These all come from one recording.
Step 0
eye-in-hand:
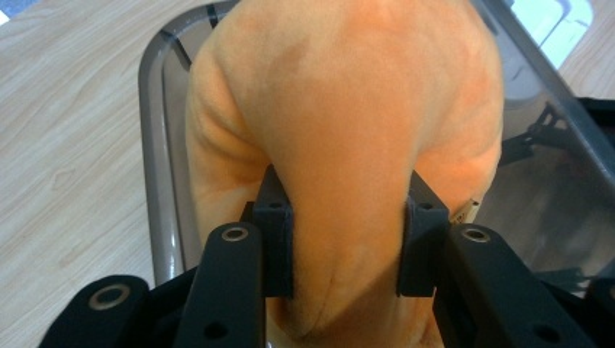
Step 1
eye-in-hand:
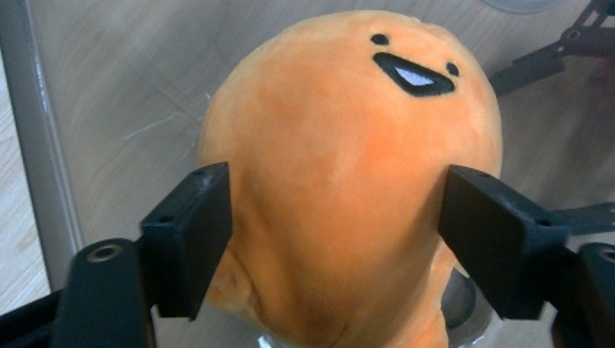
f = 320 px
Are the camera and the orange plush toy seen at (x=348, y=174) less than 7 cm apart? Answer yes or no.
No
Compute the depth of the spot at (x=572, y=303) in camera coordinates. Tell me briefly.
Roughly 6.1 cm.
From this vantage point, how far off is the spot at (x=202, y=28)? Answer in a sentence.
The depth is 22.3 cm.
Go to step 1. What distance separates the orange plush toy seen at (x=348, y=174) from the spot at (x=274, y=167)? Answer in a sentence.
That's roughly 2.3 cm.
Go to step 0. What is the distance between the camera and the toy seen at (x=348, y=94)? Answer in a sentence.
The toy seen at (x=348, y=94) sits about 7.9 cm away.
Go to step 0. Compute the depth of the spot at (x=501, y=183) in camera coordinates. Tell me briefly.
Approximately 24.5 cm.
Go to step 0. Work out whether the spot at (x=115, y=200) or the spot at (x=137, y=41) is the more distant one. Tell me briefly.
The spot at (x=137, y=41).
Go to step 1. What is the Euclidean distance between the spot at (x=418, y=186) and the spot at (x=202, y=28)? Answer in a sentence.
It comes to 20.4 cm.
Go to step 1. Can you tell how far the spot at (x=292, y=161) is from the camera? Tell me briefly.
About 9.7 cm from the camera.
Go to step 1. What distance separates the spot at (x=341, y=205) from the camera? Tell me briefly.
Roughly 9.3 cm from the viewpoint.
